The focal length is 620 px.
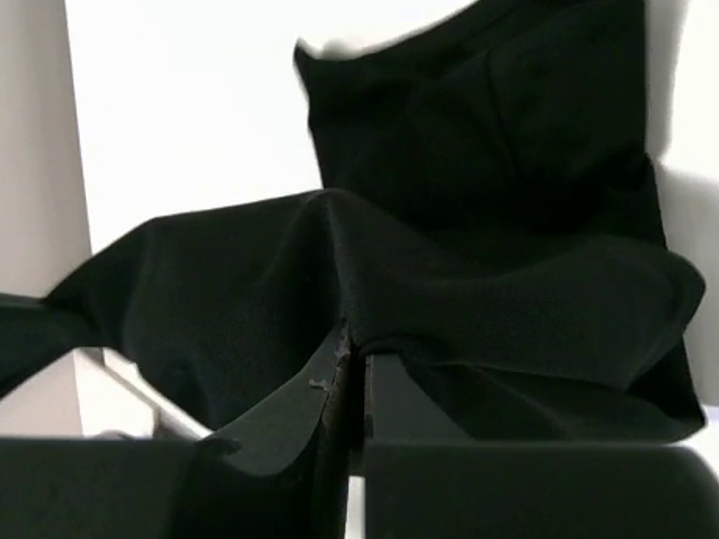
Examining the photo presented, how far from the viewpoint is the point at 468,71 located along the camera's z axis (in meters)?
0.274

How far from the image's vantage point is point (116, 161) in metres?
0.579

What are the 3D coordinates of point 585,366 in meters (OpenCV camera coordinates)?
(0.066, 0.028, 0.176)

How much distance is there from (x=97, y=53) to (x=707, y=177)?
52.5 centimetres

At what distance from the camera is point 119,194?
0.591 meters

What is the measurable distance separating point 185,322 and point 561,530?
0.179m

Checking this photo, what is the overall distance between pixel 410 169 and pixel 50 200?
1.711 ft

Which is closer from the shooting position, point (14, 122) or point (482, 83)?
point (482, 83)

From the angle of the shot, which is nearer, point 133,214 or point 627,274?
point 627,274

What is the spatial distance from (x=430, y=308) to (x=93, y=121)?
1.800 ft

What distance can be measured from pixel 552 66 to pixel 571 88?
0.040 feet

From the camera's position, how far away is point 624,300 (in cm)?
19.0

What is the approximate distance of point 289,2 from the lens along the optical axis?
37.1 centimetres

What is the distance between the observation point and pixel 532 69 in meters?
0.252

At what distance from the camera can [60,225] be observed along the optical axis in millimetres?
691

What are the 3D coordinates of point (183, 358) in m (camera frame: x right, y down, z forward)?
(-0.057, 0.029, 0.202)

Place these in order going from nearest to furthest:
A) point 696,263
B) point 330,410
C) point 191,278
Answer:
1. point 330,410
2. point 191,278
3. point 696,263

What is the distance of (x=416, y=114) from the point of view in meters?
0.299

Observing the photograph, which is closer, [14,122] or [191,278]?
[191,278]

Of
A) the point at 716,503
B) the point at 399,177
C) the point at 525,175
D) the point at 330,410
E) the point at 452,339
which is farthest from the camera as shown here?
the point at 399,177

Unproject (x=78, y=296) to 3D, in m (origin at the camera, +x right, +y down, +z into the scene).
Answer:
(-0.110, 0.010, 0.244)

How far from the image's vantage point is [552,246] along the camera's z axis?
243 mm

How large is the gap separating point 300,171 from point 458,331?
268 millimetres
